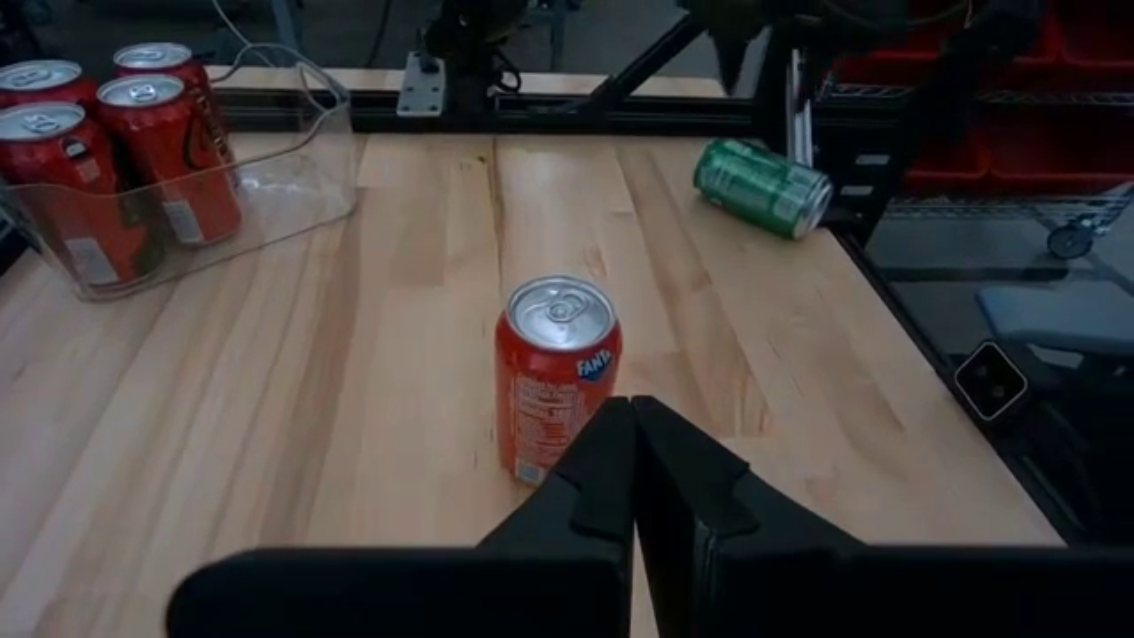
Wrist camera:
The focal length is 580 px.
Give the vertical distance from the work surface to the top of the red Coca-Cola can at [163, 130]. Approx. 0.127 m
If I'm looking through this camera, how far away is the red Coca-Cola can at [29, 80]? Approx. 0.410 m
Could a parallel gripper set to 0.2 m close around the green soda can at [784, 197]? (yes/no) Yes
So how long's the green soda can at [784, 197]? Approx. 0.130 m
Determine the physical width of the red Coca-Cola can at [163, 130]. Approx. 0.058 m
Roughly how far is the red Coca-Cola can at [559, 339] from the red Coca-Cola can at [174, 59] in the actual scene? Approx. 0.430 m
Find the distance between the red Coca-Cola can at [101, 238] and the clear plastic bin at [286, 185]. Approx. 0.133 m
